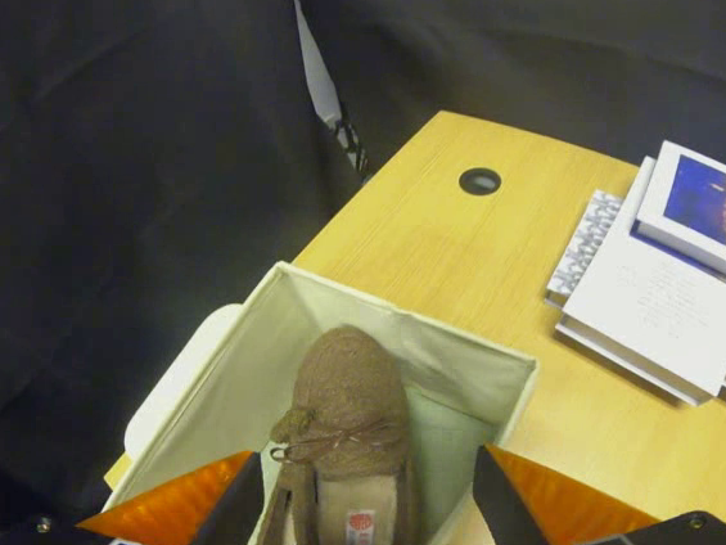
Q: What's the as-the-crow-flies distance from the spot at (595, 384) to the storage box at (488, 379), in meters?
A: 0.166 m.
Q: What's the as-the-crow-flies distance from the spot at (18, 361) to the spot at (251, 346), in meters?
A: 0.609 m.
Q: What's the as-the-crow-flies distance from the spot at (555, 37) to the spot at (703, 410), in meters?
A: 0.557 m.
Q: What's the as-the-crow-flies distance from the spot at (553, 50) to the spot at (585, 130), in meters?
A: 0.150 m.
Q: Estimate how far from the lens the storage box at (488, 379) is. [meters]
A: 0.268 m.
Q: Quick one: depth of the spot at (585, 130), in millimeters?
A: 546 mm.
